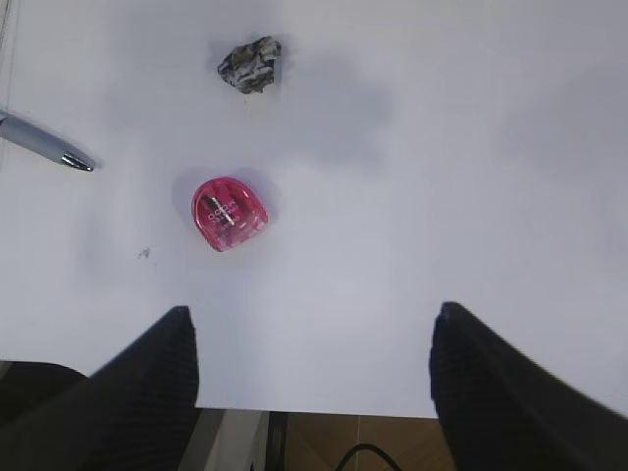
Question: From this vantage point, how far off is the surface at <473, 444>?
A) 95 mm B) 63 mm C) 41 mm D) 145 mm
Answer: A

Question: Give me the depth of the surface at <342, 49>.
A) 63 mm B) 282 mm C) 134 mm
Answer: B

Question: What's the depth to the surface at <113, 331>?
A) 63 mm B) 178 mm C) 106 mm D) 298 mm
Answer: D

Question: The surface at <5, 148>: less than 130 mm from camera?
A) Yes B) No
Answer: B

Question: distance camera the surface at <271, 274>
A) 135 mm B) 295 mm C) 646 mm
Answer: B

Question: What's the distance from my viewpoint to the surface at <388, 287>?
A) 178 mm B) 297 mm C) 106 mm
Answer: B

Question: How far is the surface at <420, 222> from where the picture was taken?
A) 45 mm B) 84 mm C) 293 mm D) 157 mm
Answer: C

